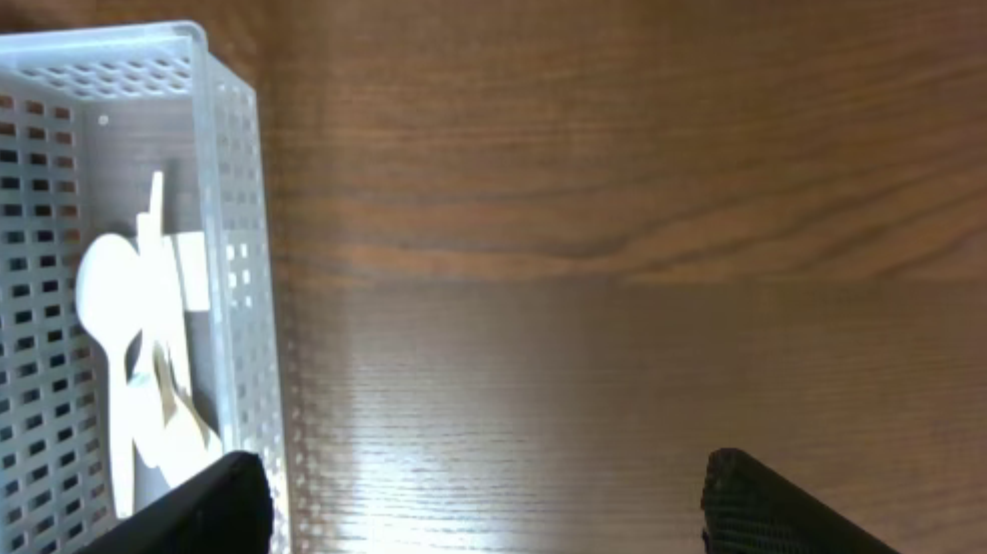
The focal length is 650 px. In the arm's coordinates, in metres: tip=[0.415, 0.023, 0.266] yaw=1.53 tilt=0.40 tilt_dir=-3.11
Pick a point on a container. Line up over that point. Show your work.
Container: at (77, 109)
Spot straight below the gripper: (490, 311)
Error right in the picture ~ -0.235 m
Error up in the picture ~ 0.113 m
Picture right, in the arm's axes = (cos(yaw), sin(yaw)) = (cos(1.53), sin(1.53)) = (0.041, 0.999)
Picture up, in the arm's axes = (-sin(yaw), cos(yaw)) = (-0.999, 0.041)
Move = error right * picture right + error up * picture up = -0.235 * (0.041, 0.999) + 0.113 * (-0.999, 0.041) = (-0.123, -0.230) m
Target = tip + move = (0.415, 0.023) + (-0.123, -0.230) = (0.292, -0.207) m
Length of the move = sqrt((-0.123)**2 + (-0.230)**2) = 0.261 m
Lined up before moving (within 0.02 m)? 0.261 >= 0.02, so no
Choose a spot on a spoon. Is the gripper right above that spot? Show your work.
Spoon: at (109, 287)
Spot straight below the gripper: (490, 311)
Error right in the picture ~ -0.218 m
Error up in the picture ~ 0.012 m
Picture right, in the arm's axes = (cos(yaw), sin(yaw)) = (cos(1.53), sin(1.53)) = (0.041, 0.999)
Picture up, in the arm's axes = (-sin(yaw), cos(yaw)) = (-0.999, 0.041)
Move = error right * picture right + error up * picture up = -0.218 * (0.041, 0.999) + 0.012 * (-0.999, 0.041) = (-0.021, -0.217) m
Target = tip + move = (0.415, 0.023) + (-0.021, -0.217) = (0.394, -0.194) m
Length of the move = sqrt((-0.021)**2 + (-0.217)**2) = 0.218 m
Lined up (within 0.02 m)? 0.218 >= 0.02, so no
